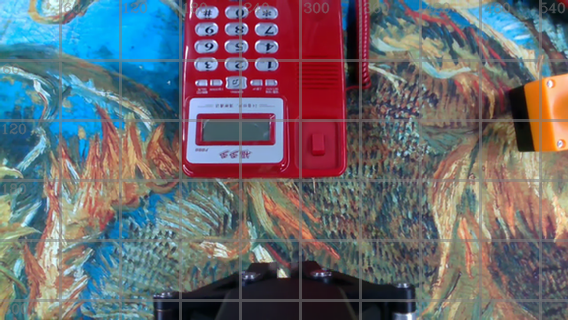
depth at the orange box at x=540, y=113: 399mm.
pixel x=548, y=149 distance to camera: 398mm.
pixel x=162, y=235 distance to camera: 446mm.
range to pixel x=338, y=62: 409mm.
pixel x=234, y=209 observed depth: 446mm.
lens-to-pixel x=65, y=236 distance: 444mm.
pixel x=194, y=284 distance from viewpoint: 447mm.
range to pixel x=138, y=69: 441mm.
